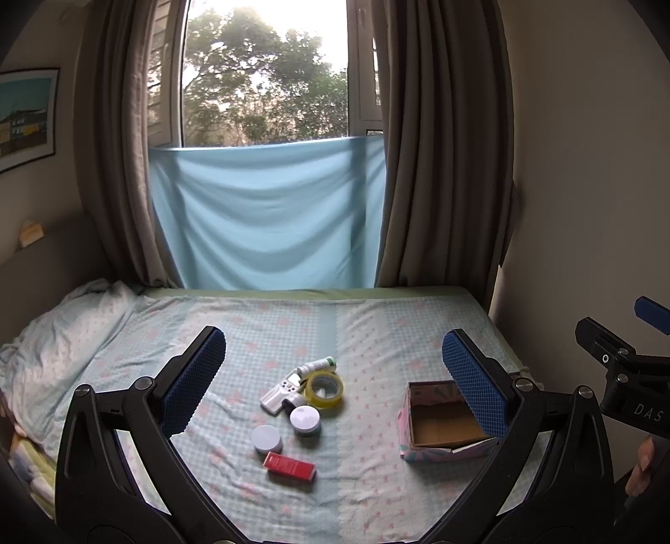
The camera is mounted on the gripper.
Q: What's the straight distance from the white tube seen at (315, 367) over to the bed seen at (376, 330), in cm?
A: 27.6 centimeters
Q: From where this photo was taken, how far away is the yellow tape roll seen at (323, 389), in cm?
A: 63.6 centimeters
Q: Would you say the point at (302, 393) is behind the bed seen at (376, 330), depth-wise, from the camera's view?
A: no
Q: Nearer to camera: the white tube seen at (315, 367), or the red box seen at (289, 465)?
A: the red box
Q: Which lies at a shorter distance from the camera: the point at (455, 188) or the blue cloth seen at (267, 218)?
A: the point at (455, 188)
Q: What depth would a depth sensor at the camera report for the point at (386, 445), in cm?
A: 47.8 centimeters
